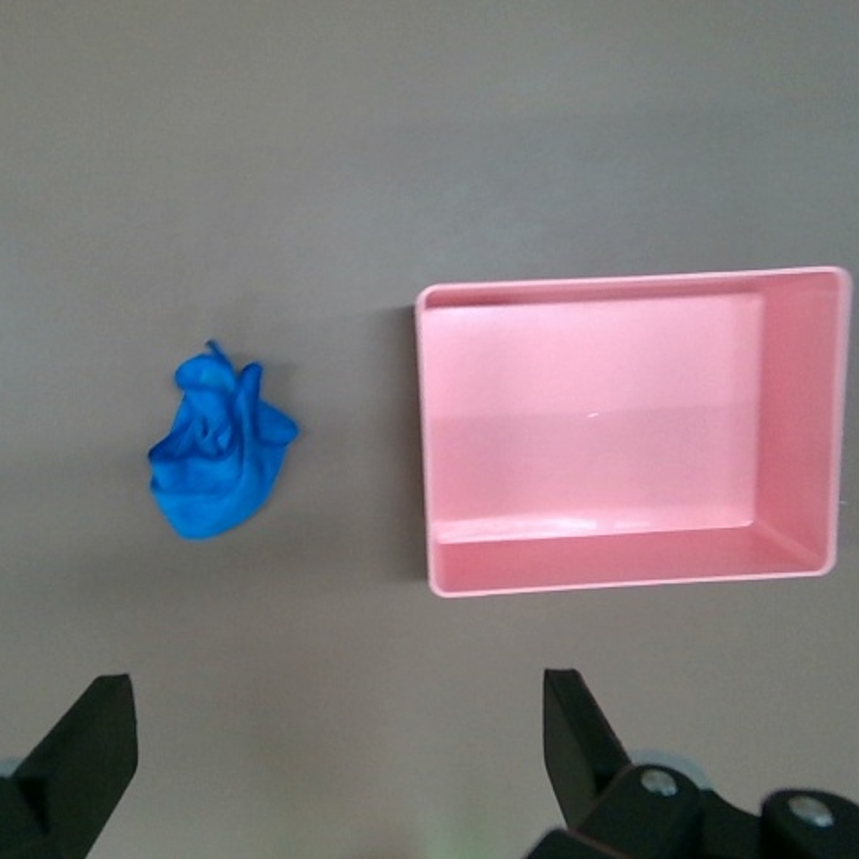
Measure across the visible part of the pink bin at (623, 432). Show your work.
Actual size ≈ 33.5 cm
Opposite edges: (423, 442), (841, 422)
Size in the image = √((841 - 423)² + (442 - 422)²) = 418 px
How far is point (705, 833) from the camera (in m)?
0.098
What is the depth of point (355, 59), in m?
0.569
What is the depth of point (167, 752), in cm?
67.3
